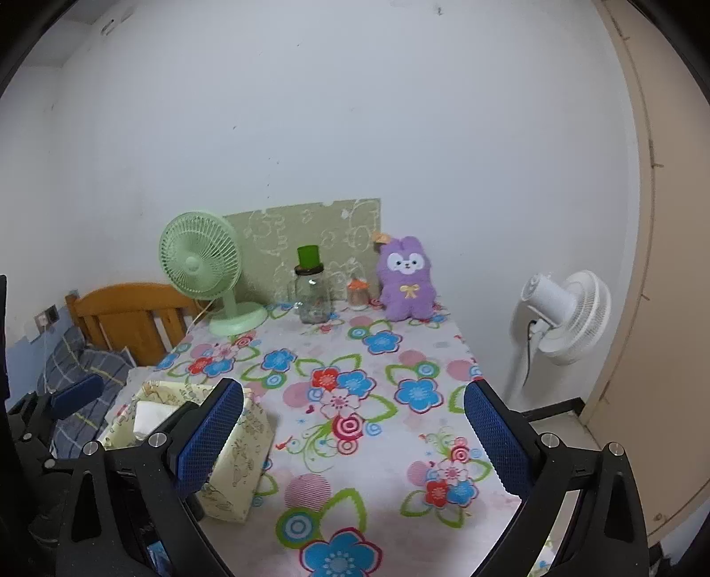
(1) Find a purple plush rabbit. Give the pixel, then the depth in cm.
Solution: 406,278, 64.0 cm
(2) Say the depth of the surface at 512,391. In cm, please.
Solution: 93.4 cm
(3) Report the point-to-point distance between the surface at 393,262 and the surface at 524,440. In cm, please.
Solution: 61.9 cm
